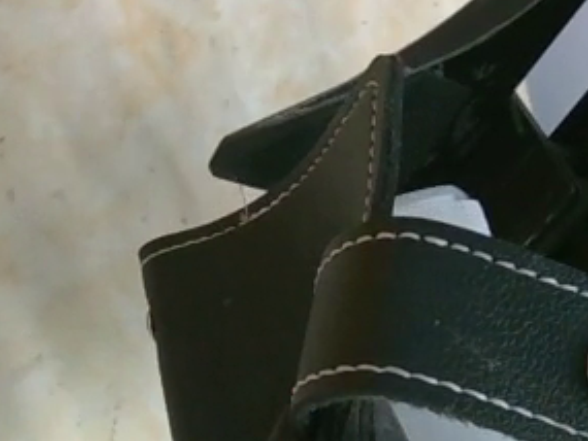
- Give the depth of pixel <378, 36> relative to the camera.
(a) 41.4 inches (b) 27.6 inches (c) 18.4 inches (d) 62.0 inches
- (c)
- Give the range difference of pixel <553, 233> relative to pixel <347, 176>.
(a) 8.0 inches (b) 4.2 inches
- (b)
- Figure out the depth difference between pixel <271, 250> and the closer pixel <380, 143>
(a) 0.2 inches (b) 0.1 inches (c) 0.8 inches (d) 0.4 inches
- (c)
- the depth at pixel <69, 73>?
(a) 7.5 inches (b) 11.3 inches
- (b)
